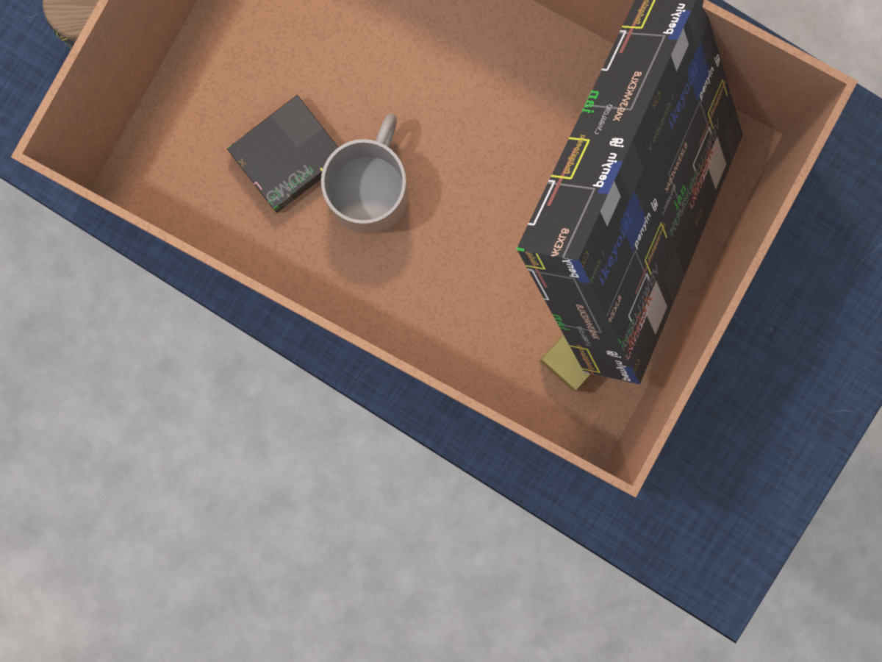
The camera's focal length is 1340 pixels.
**Question:** Compute the depth of the mug at (x=366, y=182) in camera coordinates. Measure in feet. Number only.
**Answer:** 4.4

**Question:** Determine whether the spot at pixel (x=695, y=270) is positioned farther from the camera than the box at (x=634, y=188).
**Answer:** yes

**Question:** please estimate depth for the spot at pixel (x=339, y=649)
Measure in feet. Number only.
**Answer:** 7.1

**Question:** What depth does the camera see the spot at pixel (x=497, y=212) at in feet? Number only.
**Answer:** 4.4

**Question:** What's the distance between the mug at (x=366, y=182) and the box at (x=634, y=188) in feet? Number only.
**Answer:** 1.1

**Question:** What distance is the spot at pixel (x=439, y=143) from the camera at in feet? Number only.
**Answer:** 4.5

**Question:** the depth at the spot at pixel (x=775, y=23) in feet? Number only.
**Answer:** 7.3

